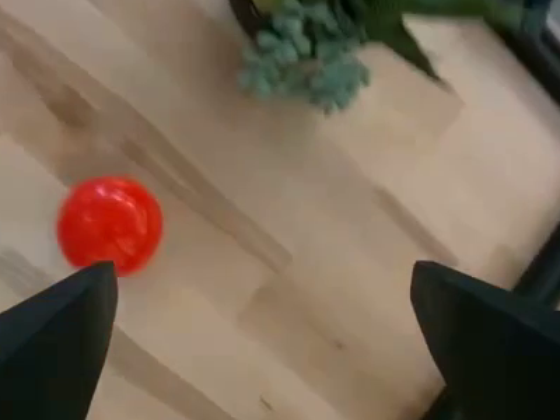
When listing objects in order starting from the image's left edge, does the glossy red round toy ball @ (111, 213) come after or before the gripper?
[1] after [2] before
[2] before
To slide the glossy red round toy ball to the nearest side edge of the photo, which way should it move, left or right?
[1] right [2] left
[2] left
